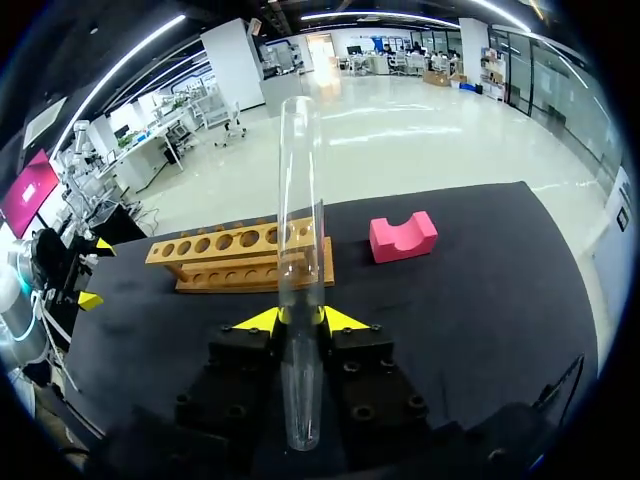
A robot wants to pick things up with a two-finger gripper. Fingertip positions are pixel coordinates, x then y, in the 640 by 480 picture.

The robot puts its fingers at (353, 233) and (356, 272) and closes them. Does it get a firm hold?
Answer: No

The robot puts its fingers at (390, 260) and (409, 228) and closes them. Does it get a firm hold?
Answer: No

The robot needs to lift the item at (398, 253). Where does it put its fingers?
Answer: [[393, 225], [408, 263]]

